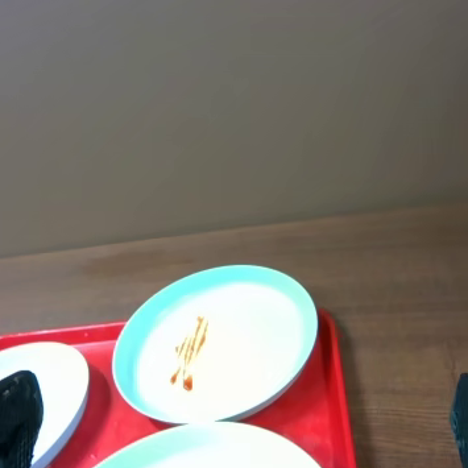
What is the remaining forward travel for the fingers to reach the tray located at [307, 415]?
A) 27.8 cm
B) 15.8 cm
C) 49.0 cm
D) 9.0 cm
B) 15.8 cm
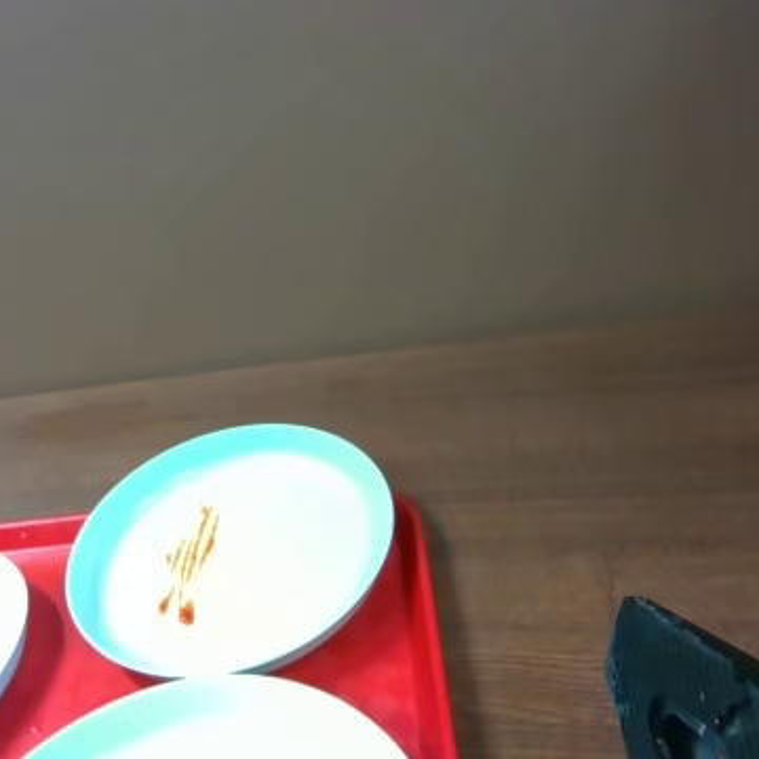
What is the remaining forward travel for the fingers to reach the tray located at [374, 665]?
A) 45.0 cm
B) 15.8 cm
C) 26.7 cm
B) 15.8 cm
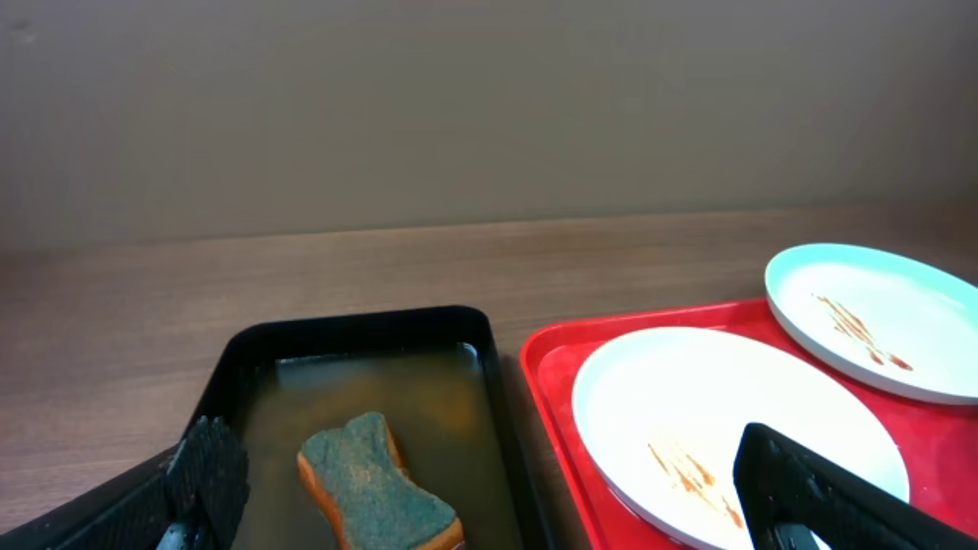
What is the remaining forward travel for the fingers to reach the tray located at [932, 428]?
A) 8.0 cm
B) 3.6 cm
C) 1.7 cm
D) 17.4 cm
D) 17.4 cm
